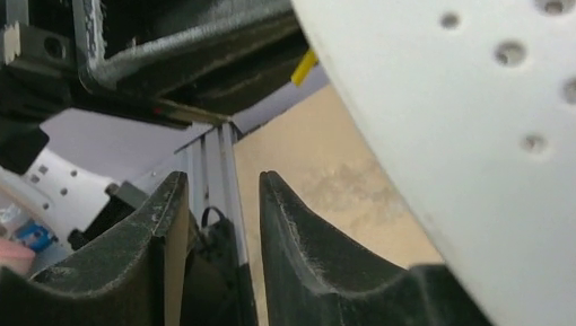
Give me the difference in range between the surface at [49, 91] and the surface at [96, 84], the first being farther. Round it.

Something like 0.05 m.

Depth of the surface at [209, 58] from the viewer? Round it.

I'd estimate 0.12 m.

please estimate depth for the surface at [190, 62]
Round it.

The surface at [190, 62] sits about 0.12 m away.

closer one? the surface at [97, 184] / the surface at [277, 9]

The surface at [277, 9], by the look of it.

